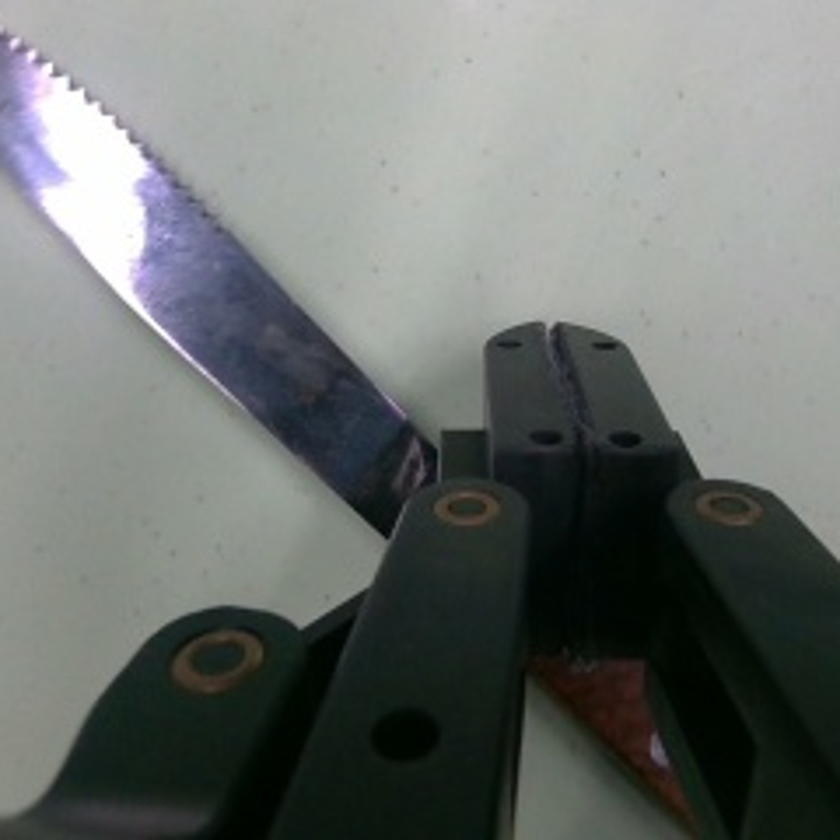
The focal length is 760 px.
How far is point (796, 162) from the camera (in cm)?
11.3
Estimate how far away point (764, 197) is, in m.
0.112
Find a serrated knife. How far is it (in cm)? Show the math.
Location: (176, 264)
Endpoints: (103, 278), (187, 194)
Span in pixels = sqrt((187 - 103)^2 + (278 - 194)^2) = 119 px
Physical span ≈ 1.5 cm
Distance = focal length * physical span / span in pixels = 760 * 1.5 / 119 = 9.6 cm
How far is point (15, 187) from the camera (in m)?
0.092
